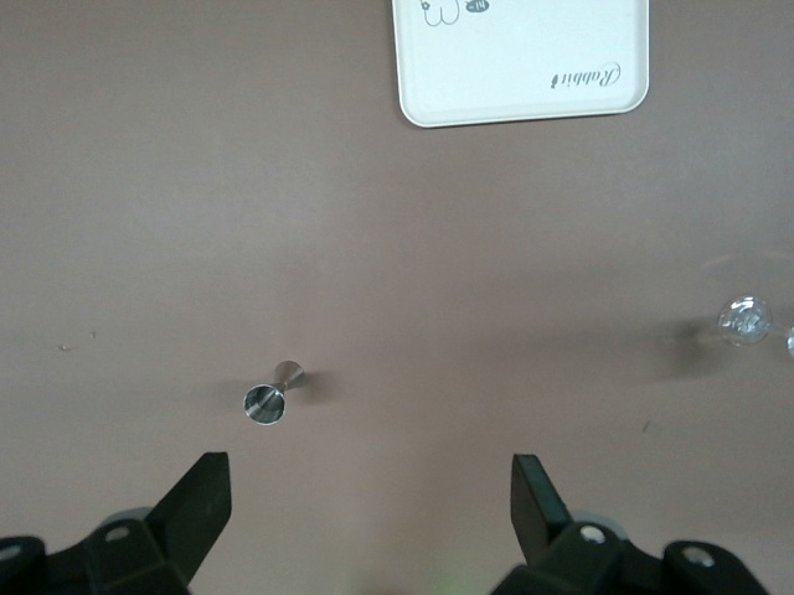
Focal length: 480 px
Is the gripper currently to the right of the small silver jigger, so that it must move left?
Yep
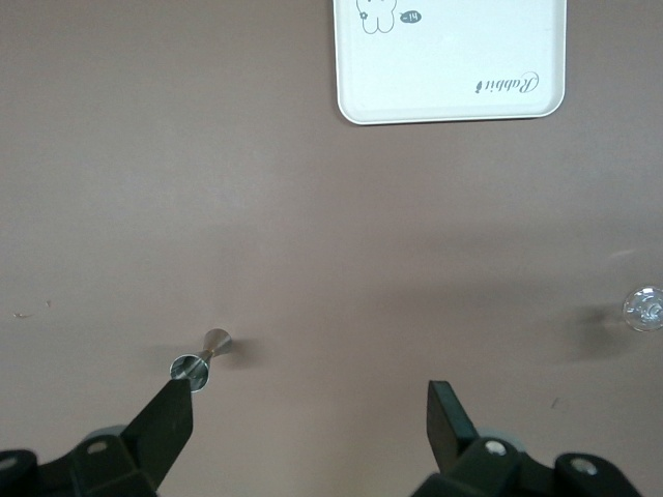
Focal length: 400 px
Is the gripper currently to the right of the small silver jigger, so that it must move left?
Yep
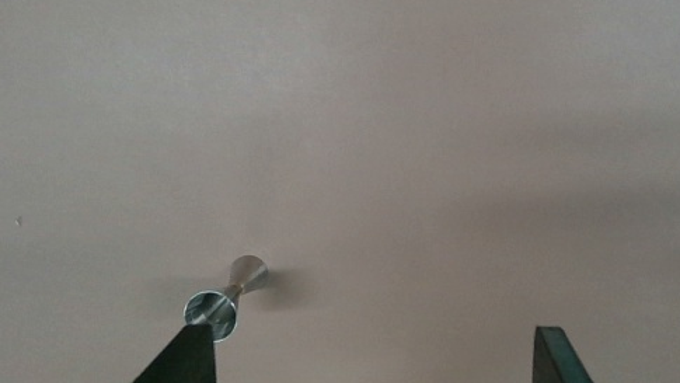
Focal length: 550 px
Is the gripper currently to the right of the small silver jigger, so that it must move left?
Yep
